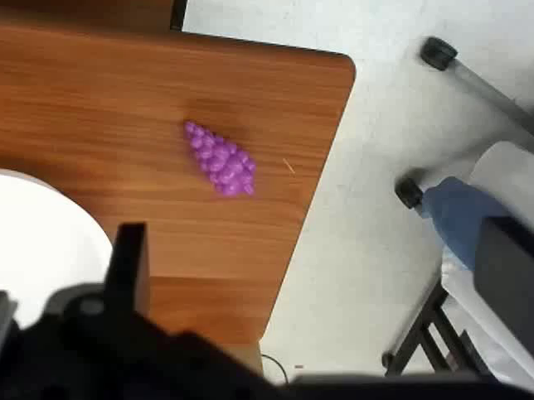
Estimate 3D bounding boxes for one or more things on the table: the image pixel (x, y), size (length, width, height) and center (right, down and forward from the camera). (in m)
purple grape bunch: [230, 169], [0.074, 0.037, 0.039], [-0.041, -0.036, 0.512] m

